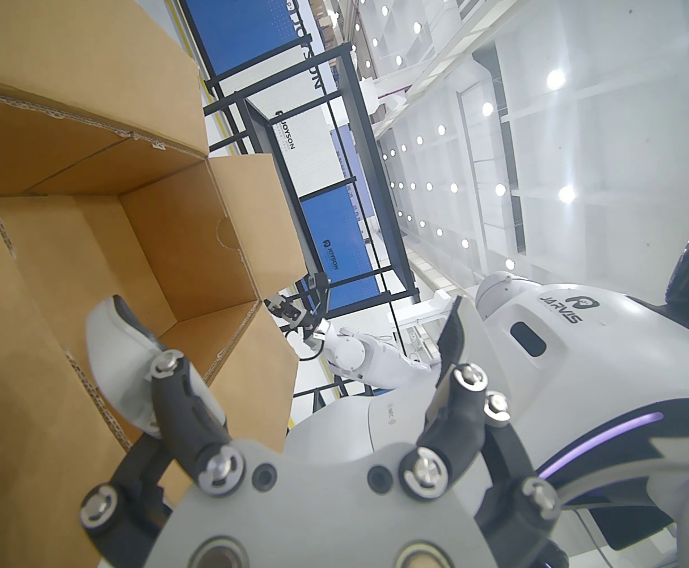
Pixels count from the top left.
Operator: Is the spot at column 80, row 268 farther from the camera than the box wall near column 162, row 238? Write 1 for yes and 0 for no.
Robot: 0
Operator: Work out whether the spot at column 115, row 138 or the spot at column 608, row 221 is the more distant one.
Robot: The spot at column 608, row 221.
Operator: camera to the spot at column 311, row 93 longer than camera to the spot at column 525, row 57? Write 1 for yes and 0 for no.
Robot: 0
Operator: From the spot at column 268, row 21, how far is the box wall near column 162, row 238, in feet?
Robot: Roughly 10.4 feet.
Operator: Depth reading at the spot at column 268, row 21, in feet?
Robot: Roughly 7.8 feet.
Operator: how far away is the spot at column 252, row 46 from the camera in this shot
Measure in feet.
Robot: Roughly 8.1 feet.
